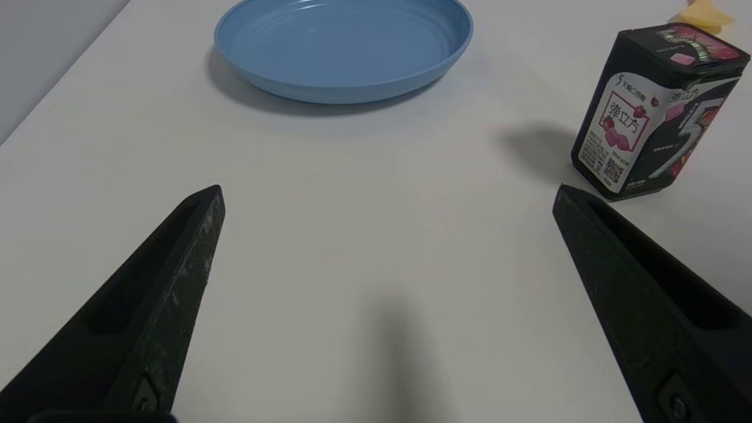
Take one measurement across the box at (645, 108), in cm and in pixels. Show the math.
Physical span ≈ 5.4 cm
Opposite edges: (598, 83), (700, 138)
Apparent span = √((700 - 598)² + (138 - 83)²) = 116 px
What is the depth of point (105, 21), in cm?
42.7
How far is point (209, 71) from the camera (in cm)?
35.7
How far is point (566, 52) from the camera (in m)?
0.356
